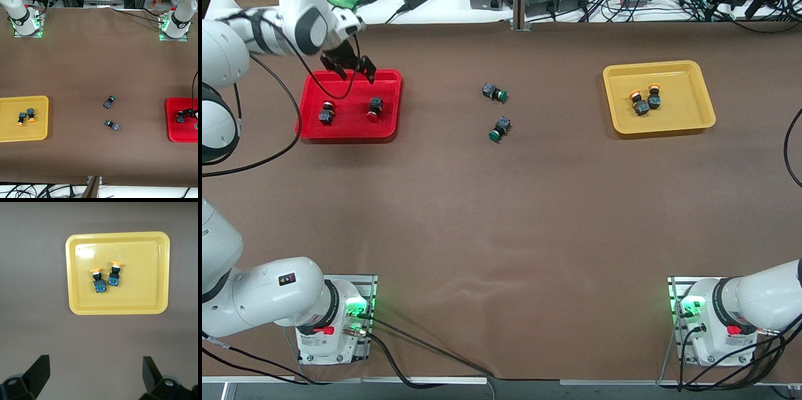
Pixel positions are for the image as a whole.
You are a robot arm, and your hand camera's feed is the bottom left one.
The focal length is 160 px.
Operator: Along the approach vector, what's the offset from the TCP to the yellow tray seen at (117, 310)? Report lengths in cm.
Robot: ~38.8 centimetres
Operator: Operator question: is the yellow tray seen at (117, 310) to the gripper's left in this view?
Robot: no
